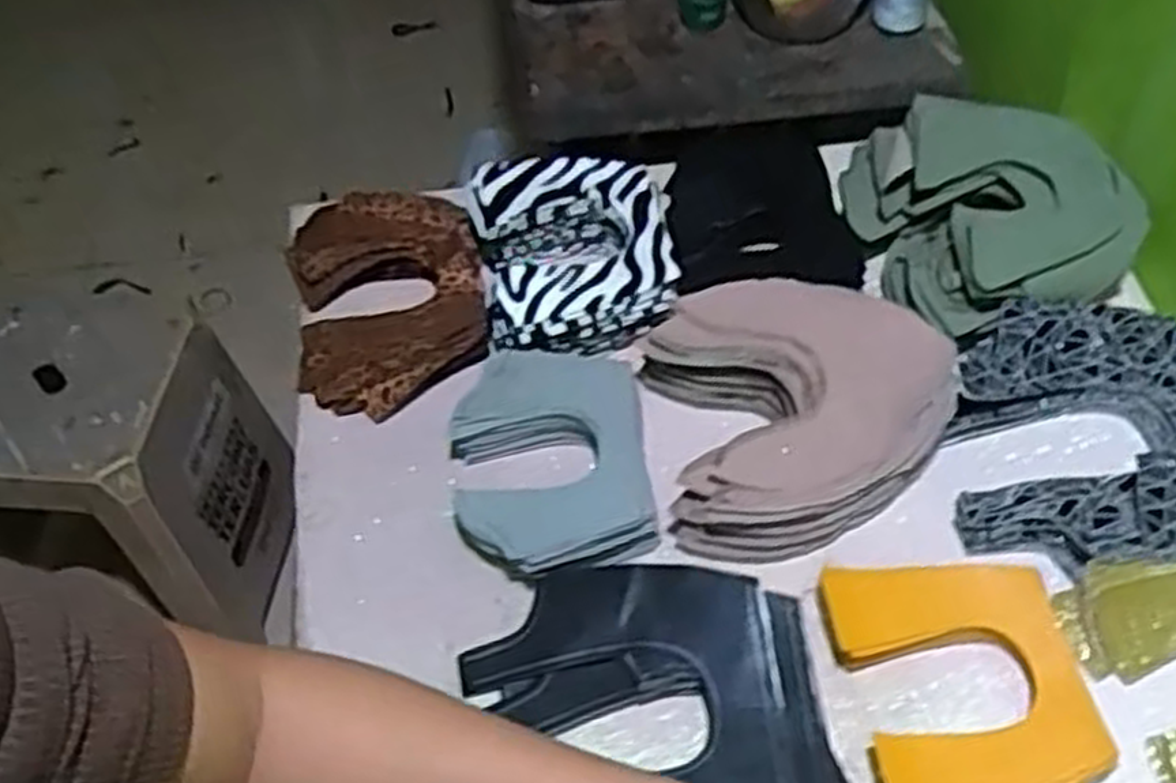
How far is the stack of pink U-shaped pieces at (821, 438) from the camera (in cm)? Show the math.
Opposite edges: (639, 376), (959, 376)
Actual size ≈ 20.4 cm
Size in pixels = 959 - 639 = 320 px
Focal length ≈ 1070 px
Distance = focal length × actual size / size in pixels = 1070 × 20.4 / 320 = 68.2 cm
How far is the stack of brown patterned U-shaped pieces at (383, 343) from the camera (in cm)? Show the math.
Opposite edges: (378, 192), (378, 423)
Actual size ≈ 16.8 cm
Size in pixels = 423 - 192 = 231 px
Distance = focal length × actual size / size in pixels = 1070 × 16.8 / 231 = 77.8 cm
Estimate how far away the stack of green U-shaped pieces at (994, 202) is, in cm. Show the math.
Opposite edges: (840, 211), (1148, 211)
Actual size ≈ 21.7 cm
Size in pixels = 1148 - 840 = 308 px
Distance = focal length × actual size / size in pixels = 1070 × 21.7 / 308 = 75.4 cm
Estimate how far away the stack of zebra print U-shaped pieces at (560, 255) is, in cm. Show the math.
Opposite edges: (479, 257), (677, 257)
Actual size ≈ 14.2 cm
Size in pixels = 677 - 479 = 198 px
Distance = focal length × actual size / size in pixels = 1070 × 14.2 / 198 = 76.7 cm
